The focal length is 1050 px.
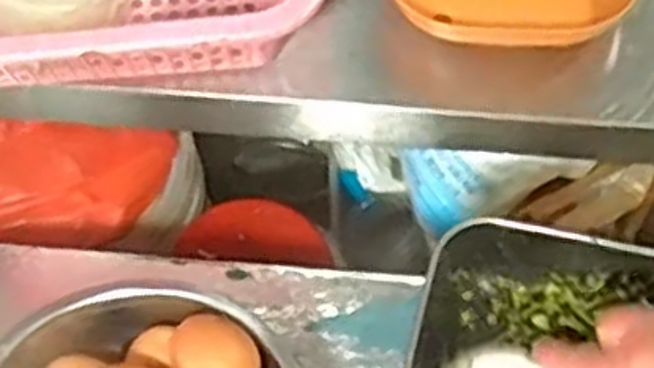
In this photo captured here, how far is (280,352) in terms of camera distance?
0.56m

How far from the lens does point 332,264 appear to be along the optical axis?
611mm

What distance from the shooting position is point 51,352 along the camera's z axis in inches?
21.99

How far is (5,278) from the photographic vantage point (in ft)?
2.08

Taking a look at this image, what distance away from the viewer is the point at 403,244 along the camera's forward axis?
612 mm
